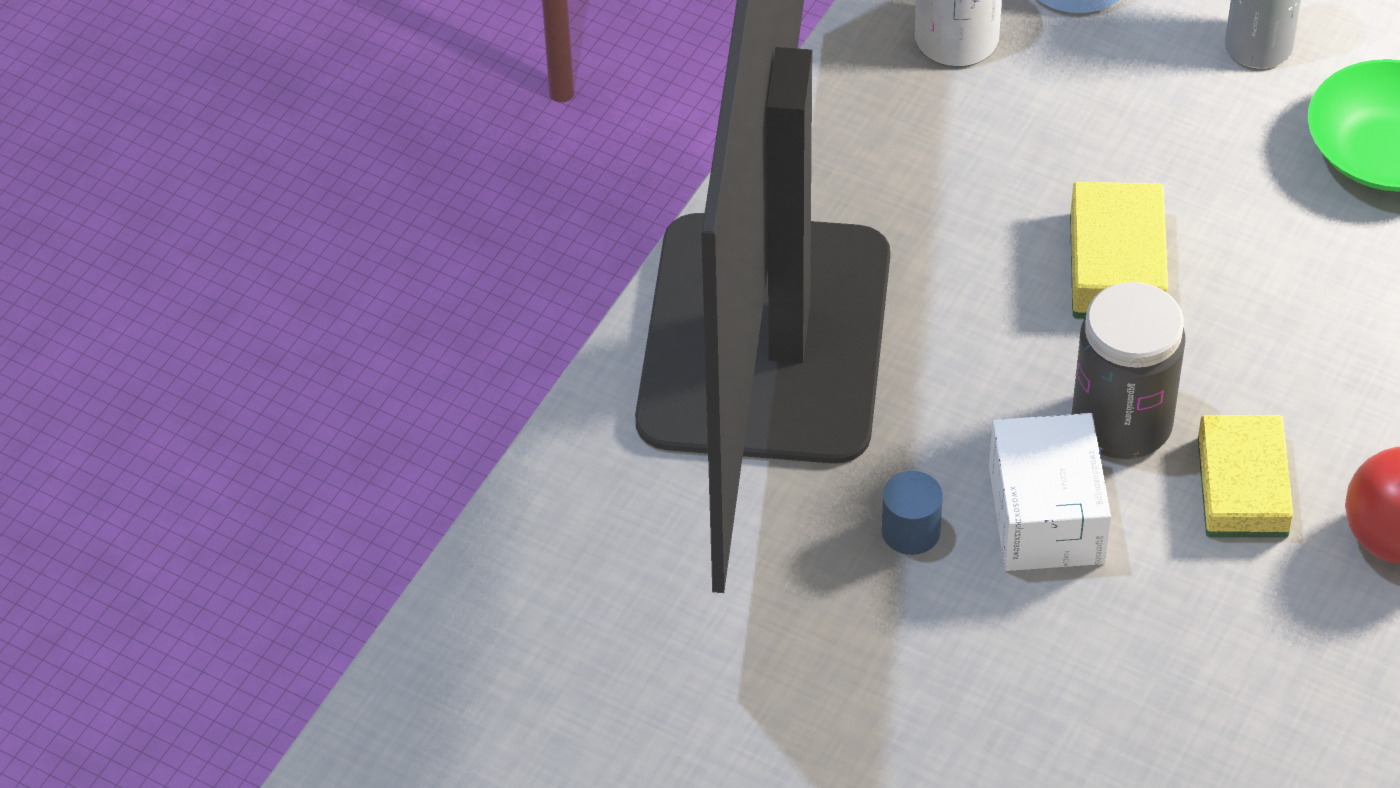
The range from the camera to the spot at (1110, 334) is 7.8 ft.
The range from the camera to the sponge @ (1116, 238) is 8.3 ft.
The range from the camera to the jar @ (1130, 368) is 7.8 ft.
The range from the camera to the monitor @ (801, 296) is 8.0 ft.
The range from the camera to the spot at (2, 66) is 12.7 ft.
